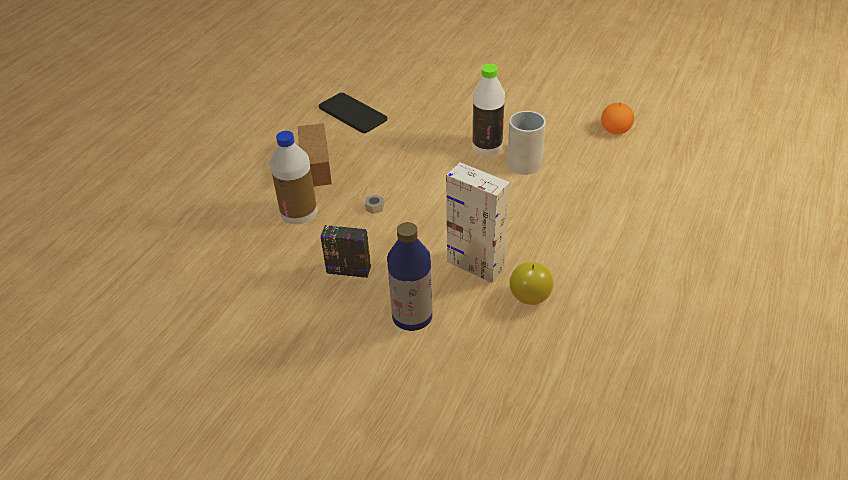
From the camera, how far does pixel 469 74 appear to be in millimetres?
1776

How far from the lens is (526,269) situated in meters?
1.225

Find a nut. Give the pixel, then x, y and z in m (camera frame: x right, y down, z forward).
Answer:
[374, 204], at (-0.091, -0.065, 1.424)

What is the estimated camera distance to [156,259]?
1.360 m

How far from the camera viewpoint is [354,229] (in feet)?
4.165

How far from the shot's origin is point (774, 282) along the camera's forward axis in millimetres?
1276

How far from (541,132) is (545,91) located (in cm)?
30.2

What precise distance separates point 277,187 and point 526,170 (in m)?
0.476

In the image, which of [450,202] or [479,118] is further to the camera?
[479,118]

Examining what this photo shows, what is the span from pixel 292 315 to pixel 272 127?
0.543 metres

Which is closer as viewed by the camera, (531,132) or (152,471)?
(152,471)

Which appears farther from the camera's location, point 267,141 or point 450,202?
point 267,141

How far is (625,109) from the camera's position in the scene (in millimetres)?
1551

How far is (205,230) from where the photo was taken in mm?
1411

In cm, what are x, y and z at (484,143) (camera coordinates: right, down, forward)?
(12.0, -19.1, 153.2)

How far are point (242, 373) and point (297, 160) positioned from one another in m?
0.381

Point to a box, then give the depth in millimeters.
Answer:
(346,251), 1275 millimeters

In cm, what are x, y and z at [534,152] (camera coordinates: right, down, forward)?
(21.0, -16.6, 146.8)

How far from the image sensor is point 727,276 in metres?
1.289
